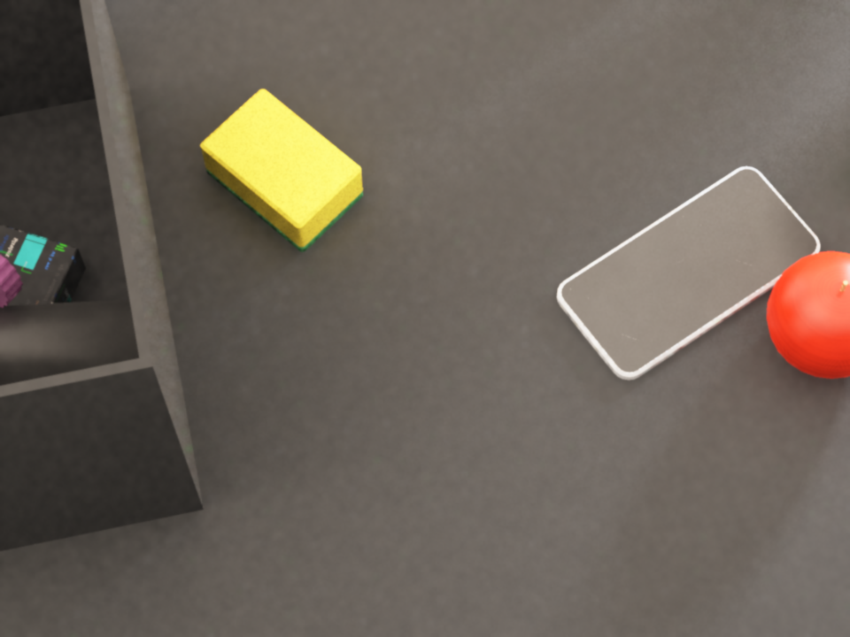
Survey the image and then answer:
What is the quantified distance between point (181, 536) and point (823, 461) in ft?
1.272

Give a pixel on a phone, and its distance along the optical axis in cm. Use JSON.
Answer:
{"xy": [686, 272], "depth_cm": 120.5}

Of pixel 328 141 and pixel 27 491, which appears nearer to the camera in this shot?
pixel 27 491

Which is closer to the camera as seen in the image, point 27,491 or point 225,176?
point 27,491

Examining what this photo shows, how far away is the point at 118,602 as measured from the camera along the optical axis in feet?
3.707

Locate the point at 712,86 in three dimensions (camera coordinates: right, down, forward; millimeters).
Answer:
(189, -153, 1270)

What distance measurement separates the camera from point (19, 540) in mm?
1133

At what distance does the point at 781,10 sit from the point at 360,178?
31.4 centimetres

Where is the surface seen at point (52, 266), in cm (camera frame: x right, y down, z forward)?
(-22.8, -3.2, 118.4)

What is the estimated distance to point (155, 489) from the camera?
1.106 meters

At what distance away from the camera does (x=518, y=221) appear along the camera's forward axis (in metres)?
1.230

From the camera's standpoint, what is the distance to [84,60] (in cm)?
122.5

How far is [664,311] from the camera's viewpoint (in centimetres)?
119.4

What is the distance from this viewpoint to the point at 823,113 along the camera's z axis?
4.137ft

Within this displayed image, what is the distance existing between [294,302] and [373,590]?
7.62 inches

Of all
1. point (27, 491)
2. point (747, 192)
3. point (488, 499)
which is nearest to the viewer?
point (27, 491)

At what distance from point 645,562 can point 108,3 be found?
1.710 ft

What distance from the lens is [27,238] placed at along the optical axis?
119.2 cm
